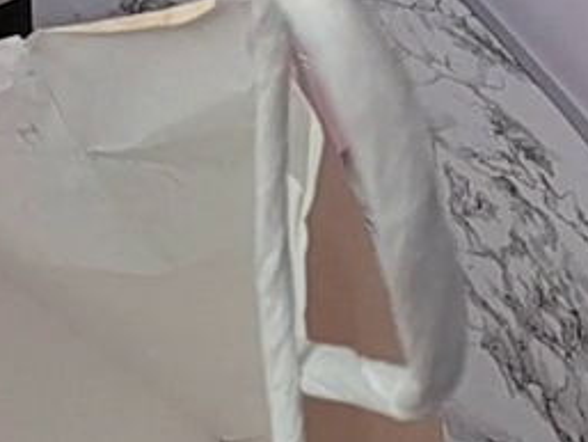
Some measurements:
**Question:** Quick one: depth of the spot at (69, 95)? Roughly is fine.
**Answer:** 16 cm

**Question:** How far does the spot at (110, 308) lie from the point of view of this shot? Roughly is fine.
**Answer:** 22 cm

**Question:** Determine the distance from the spot at (3, 186) to the spot at (513, 243). Roughly is fine.
**Answer:** 51 cm

**Question:** I need to know which is nearer the camera, the spot at (3, 186) or the spot at (229, 65).
**Answer:** the spot at (229, 65)

**Question:** How far is the spot at (563, 305) from the spot at (229, 65)? Roughly is fine.
**Answer:** 49 cm

